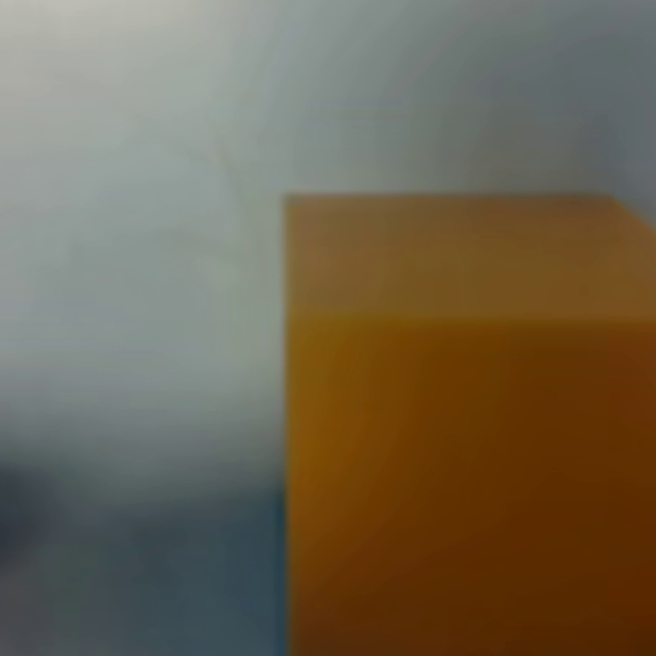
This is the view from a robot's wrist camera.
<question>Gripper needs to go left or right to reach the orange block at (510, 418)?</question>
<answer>Right.</answer>
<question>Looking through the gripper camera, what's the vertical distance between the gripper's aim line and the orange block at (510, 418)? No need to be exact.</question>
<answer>Up 0.03 m.</answer>
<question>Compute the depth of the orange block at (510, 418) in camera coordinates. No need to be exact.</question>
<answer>Approx. 0.09 m.</answer>
